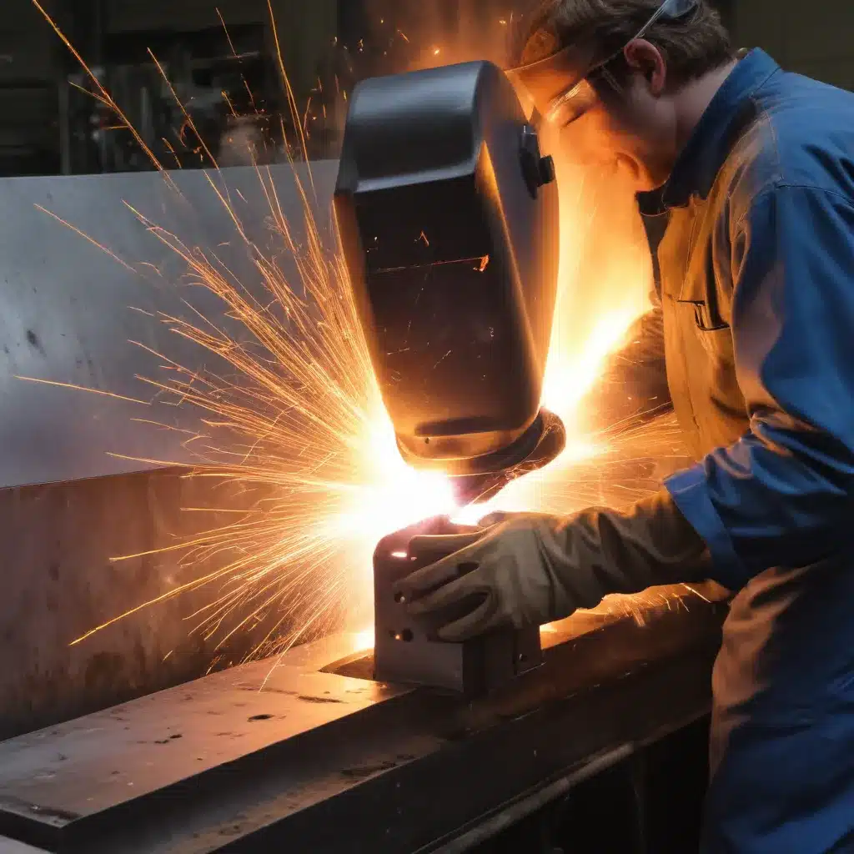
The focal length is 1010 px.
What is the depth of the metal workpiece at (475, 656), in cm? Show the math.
Edges: (446, 516), (446, 691)
Physical span ≈ 24.2 cm
Apparent span = 691 - 516 = 175 px
Distance from the camera = focal length × physical span / apparent span = 1010 × 24.2 / 175 = 139.7 cm
